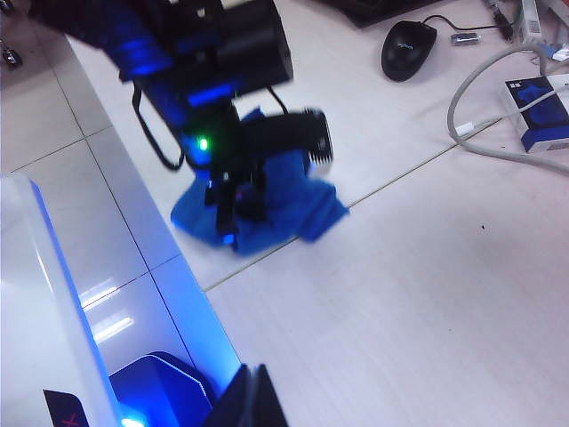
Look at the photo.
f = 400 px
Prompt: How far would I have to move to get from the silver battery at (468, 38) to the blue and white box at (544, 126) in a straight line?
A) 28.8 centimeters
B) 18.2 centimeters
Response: B

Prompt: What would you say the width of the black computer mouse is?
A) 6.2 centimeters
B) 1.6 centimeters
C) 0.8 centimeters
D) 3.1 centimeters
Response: A

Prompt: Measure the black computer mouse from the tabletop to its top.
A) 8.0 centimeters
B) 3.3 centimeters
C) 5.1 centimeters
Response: B

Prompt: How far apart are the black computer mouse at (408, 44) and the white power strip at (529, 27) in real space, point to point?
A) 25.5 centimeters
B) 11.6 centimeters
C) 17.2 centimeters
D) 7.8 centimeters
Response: C

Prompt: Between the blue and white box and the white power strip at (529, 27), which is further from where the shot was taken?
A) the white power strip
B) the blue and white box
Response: A

